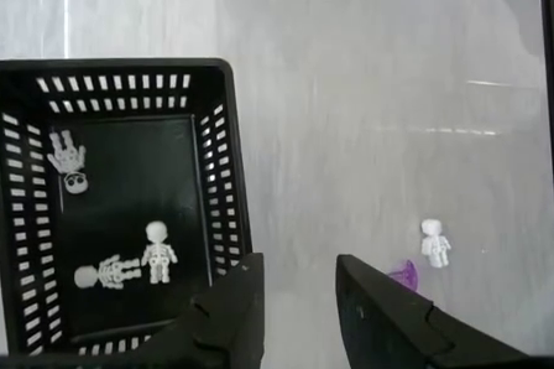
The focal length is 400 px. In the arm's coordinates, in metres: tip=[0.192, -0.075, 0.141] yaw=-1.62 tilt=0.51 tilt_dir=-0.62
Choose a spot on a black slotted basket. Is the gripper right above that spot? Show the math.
Black slotted basket: pixel (145, 109)
Spot straight below the gripper: (223, 251)
Error right in the image ≈ -0.044 m
Error up in the image ≈ 0.080 m
Image right, in the arm's axes = (cos(yaw), sin(yaw)) = (cos(-1.62), sin(-1.62)) = (-0.049, -0.999)
Image up, in the arm's axes = (-sin(yaw), cos(yaw)) = (0.999, -0.049)
Move = error right × image right + error up × image up = -0.044 × (-0.049, -0.999) + 0.080 × (0.999, -0.049) = (0.082, 0.040) m
Target = tip + move = (0.192, -0.075) + (0.082, 0.040) = (0.274, -0.035) m
Distance to move = √(0.082² + 0.040²) = 0.091 m
Lined up (within 0.02 m)? 0.091 ≥ 0.02, so no
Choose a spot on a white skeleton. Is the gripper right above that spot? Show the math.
White skeleton: pixel (158, 253)
Spot straight below the gripper: (223, 251)
Error right in the image ≈ -0.035 m
Error up in the image ≈ -0.002 m
Image right, in the arm's axes = (cos(yaw), sin(yaw)) = (cos(-1.62), sin(-1.62)) = (-0.049, -0.999)
Image up, in the arm's axes = (-sin(yaw), cos(yaw)) = (0.999, -0.049)
Move = error right × image right + error up × image up = -0.035 × (-0.049, -0.999) + (-0.002) × (0.999, -0.049) = (0.000, 0.035) m
Target = tip + move = (0.192, -0.075) + (0.000, 0.035) = (0.192, -0.040) m
Distance to move = √(0.000² + 0.035²) = 0.035 m
Lined up (within 0.02 m)? 0.035 ≥ 0.02, so no
